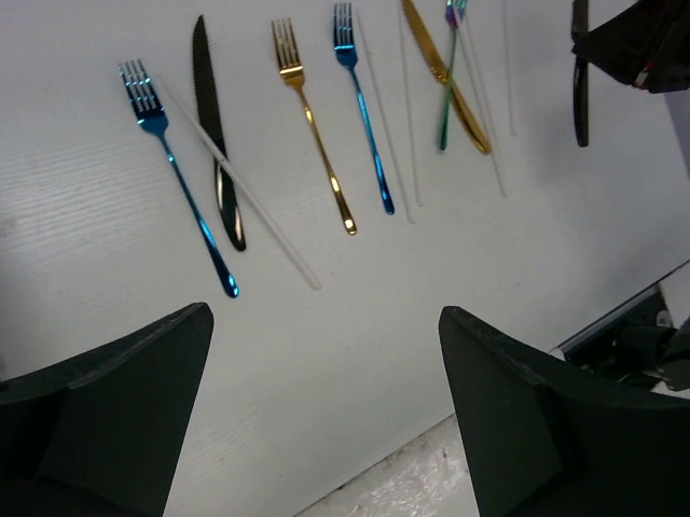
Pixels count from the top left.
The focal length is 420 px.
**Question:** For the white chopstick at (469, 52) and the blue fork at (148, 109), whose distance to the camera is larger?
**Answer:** white chopstick

